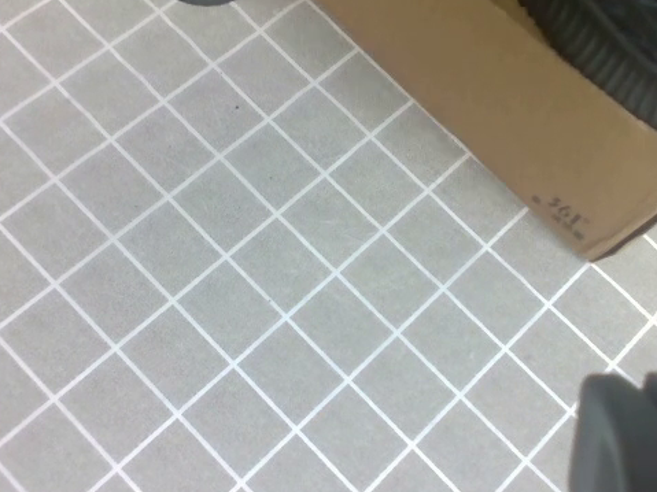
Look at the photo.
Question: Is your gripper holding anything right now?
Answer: I can't see it holding anything; only a blurry dark grey part, probably the gripper, shows at the lower right edge.

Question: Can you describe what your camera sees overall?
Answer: I'm looking down at a grey surface covered with a grid of white lines. A brown cardboard box sits at the upper right, with a black ridged object in it or above it. A blurry dark grey shape shows at the lower right edge, and part of a dark rounded object is just visible at the top.

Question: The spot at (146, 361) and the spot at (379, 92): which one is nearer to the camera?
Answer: The spot at (146, 361) is closer to the camera.

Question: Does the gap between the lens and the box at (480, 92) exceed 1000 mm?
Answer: no

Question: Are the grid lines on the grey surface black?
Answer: No, the grid lines are white.

